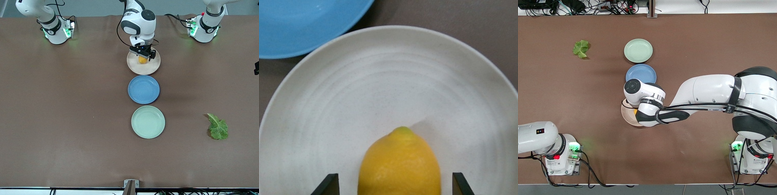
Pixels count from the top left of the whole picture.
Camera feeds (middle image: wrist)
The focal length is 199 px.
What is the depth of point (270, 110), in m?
0.15
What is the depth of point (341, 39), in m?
0.14
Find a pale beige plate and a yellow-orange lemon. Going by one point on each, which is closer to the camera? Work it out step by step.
Pale beige plate: at (474, 109), depth: about 16.8 cm
Yellow-orange lemon: at (399, 178), depth: about 12.6 cm
Compare the depths: 12.6 < 16.8
Closer to the camera: yellow-orange lemon
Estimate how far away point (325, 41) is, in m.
0.15
